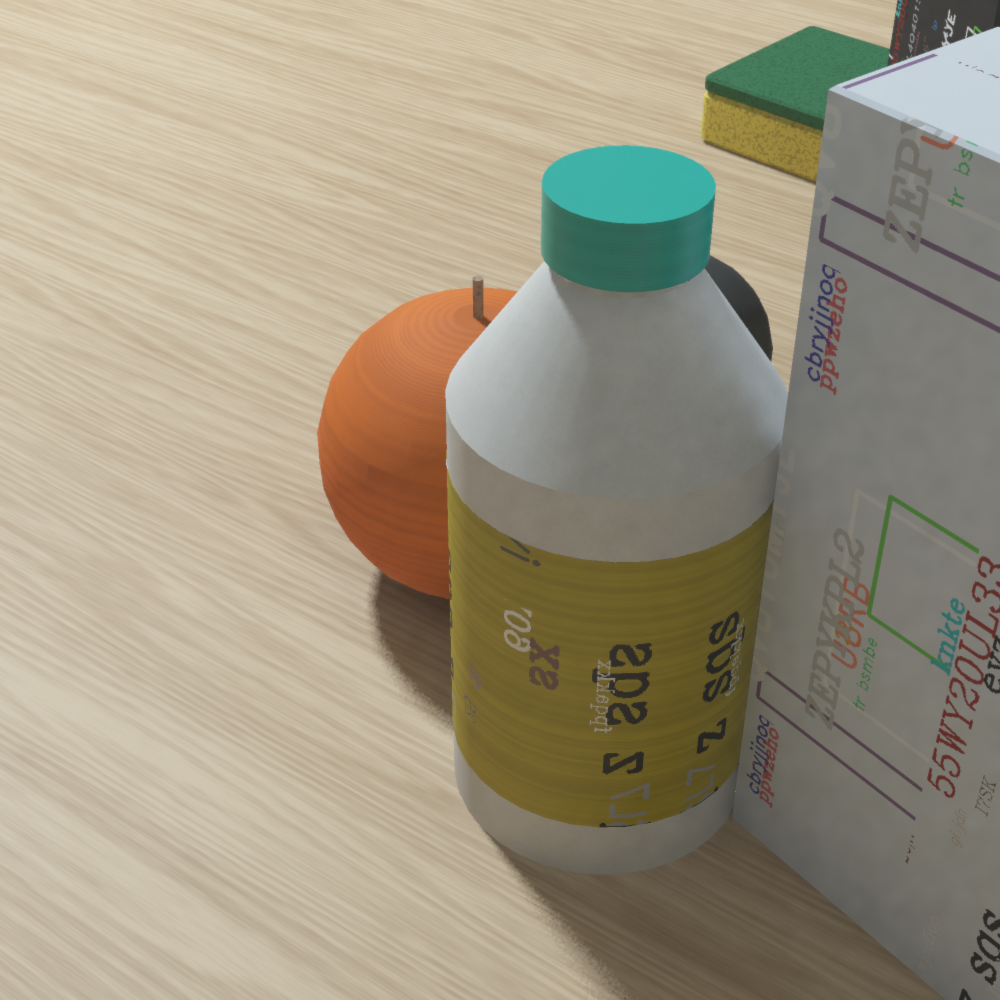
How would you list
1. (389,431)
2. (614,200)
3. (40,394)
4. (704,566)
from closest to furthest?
(614,200)
(704,566)
(389,431)
(40,394)

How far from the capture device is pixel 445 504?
361mm

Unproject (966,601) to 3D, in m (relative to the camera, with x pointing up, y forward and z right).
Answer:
(-0.017, 0.265, 0.077)

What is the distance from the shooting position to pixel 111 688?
15.01 inches

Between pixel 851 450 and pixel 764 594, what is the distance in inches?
1.77

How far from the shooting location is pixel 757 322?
43.1 cm

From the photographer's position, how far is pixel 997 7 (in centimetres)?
37.6

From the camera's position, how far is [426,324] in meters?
0.375

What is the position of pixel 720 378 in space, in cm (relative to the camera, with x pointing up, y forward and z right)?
(2.1, 28.1, 3.9)

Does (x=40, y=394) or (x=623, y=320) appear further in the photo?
(x=40, y=394)

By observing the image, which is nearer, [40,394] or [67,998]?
[67,998]

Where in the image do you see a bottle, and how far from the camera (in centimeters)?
(609, 527), 28.0 centimeters

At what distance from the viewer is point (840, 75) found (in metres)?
0.607

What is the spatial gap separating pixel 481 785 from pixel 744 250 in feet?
0.900

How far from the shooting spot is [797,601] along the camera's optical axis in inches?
11.87

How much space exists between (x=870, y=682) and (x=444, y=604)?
13.9 centimetres

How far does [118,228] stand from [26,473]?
0.146 metres

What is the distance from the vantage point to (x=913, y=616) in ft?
0.909
